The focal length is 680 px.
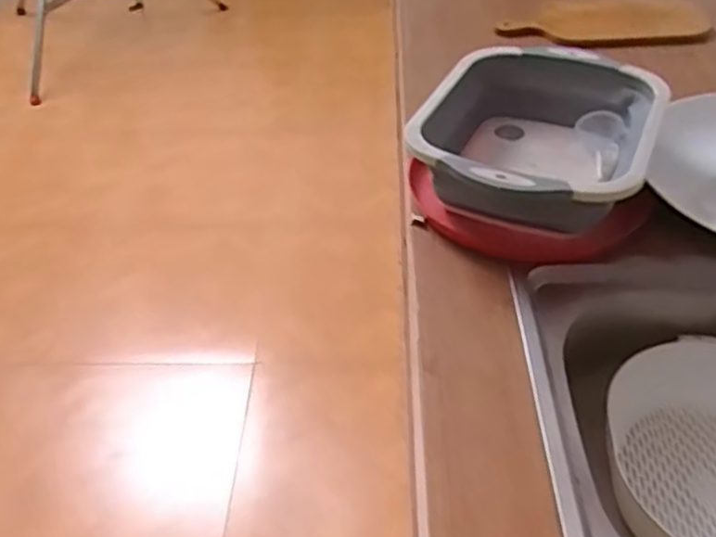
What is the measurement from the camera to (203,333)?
1.943 meters

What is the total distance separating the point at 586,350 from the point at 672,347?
123 millimetres

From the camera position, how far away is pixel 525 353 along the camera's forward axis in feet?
2.401

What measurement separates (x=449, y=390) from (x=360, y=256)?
138.2cm

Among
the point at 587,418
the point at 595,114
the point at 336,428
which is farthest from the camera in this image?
the point at 336,428

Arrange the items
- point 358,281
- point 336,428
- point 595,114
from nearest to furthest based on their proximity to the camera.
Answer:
point 595,114
point 336,428
point 358,281

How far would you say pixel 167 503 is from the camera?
5.169 ft

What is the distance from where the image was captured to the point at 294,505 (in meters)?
1.543

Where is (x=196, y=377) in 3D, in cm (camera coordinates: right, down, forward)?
(-43.2, 29.0, 181.0)

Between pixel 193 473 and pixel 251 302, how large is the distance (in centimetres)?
61.5

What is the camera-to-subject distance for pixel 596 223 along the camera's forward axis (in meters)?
0.839

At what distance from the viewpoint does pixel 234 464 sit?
162.9 centimetres

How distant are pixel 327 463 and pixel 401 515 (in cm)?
22.7

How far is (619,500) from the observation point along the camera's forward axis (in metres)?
0.773

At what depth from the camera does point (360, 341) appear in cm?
180.1

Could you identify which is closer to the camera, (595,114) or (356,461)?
(595,114)

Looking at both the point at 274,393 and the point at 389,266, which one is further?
the point at 389,266

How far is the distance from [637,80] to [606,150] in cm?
10.4

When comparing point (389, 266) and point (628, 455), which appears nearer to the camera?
point (628, 455)

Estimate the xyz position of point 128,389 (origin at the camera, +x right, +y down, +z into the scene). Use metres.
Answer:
(-0.594, 0.315, 1.754)

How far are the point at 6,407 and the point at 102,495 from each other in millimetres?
373

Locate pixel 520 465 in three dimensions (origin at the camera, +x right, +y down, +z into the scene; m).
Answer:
(0.151, 0.182, 0.632)

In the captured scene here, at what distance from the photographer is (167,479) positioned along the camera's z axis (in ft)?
5.341
